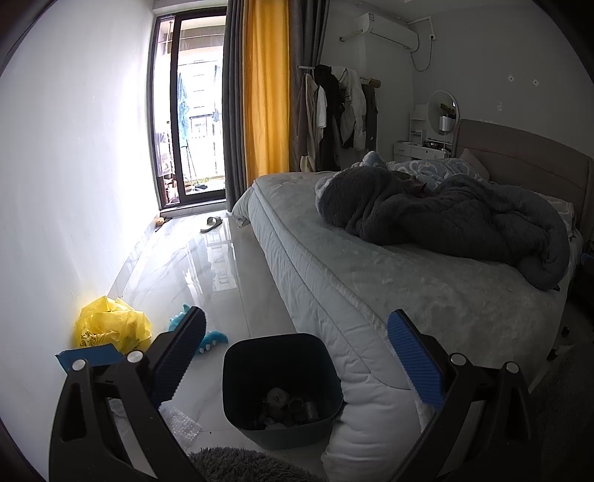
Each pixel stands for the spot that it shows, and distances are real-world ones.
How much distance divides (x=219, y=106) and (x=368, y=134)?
150.5cm

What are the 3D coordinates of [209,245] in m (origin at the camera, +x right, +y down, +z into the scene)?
(-0.585, -0.004, 1.482)

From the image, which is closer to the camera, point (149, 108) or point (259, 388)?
point (259, 388)

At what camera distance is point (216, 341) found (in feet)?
2.510

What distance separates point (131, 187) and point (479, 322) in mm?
1918

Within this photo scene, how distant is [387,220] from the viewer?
0.488 m

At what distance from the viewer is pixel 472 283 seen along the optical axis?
0.359m

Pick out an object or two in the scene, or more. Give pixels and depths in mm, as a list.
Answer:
- slipper (212, 223): 1769 mm
- crumpled yellow plastic bag (111, 326): 603 mm
- blue toy (212, 339): 754 mm
- dark grey blanket (446, 219): 503 mm
- large bed (390, 282): 381 mm
- dark trash bin (282, 386): 563 mm

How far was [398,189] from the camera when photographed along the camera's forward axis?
56.3 cm

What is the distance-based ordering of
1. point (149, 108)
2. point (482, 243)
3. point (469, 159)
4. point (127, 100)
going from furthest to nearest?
point (149, 108), point (469, 159), point (127, 100), point (482, 243)

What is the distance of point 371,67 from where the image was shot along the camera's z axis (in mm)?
1857

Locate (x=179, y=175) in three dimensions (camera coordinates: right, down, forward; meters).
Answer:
(-1.176, -0.715, 2.020)

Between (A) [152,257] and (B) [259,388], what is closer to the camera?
(B) [259,388]

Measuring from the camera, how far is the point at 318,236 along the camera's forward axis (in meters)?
0.575

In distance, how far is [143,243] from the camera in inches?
57.25

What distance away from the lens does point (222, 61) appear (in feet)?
4.508

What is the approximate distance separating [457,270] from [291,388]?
53.8cm

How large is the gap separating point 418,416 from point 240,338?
72.5 centimetres
